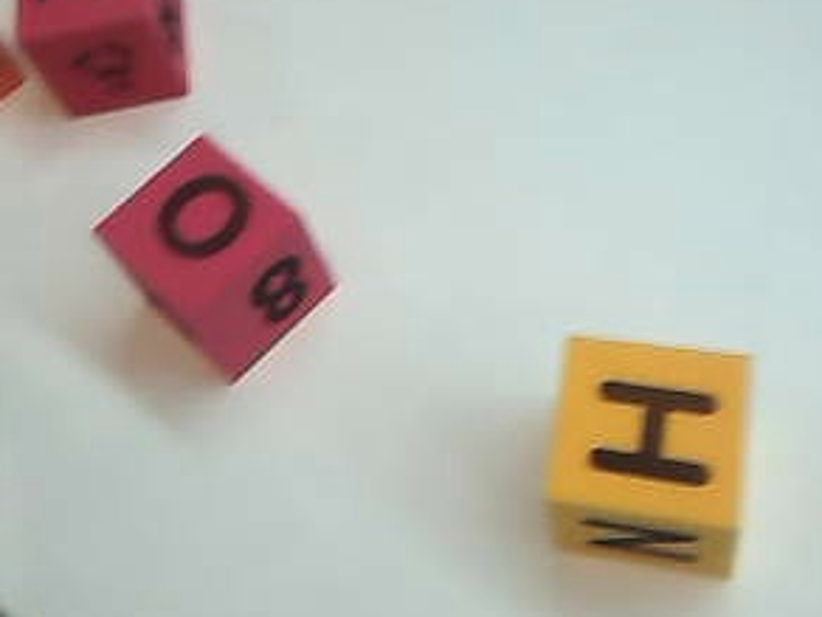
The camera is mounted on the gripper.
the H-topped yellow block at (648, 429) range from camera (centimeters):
34
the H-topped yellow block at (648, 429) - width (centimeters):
5
